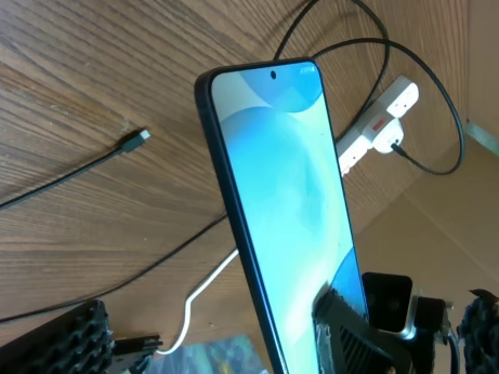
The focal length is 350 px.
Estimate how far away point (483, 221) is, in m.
0.84
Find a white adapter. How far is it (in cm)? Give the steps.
Location: (376, 131)
Edges: (363, 114), (394, 143)
Size in the image = sqrt((394 - 363)**2 + (143 - 114)**2) = 42 px
Real size ~ 6.2 cm
Depth = focal length * real size / size in the image = 350 * 6.2 / 42 = 51.7 cm
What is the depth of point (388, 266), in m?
0.90
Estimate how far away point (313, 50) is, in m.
0.38
